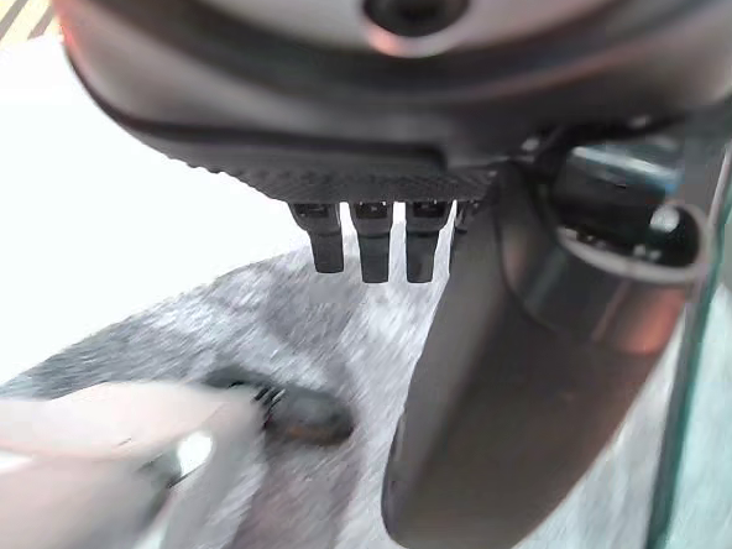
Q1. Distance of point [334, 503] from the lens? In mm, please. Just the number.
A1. 443

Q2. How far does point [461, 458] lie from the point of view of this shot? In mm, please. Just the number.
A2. 70

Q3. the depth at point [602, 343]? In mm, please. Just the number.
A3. 52

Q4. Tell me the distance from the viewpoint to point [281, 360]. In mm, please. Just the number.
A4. 473

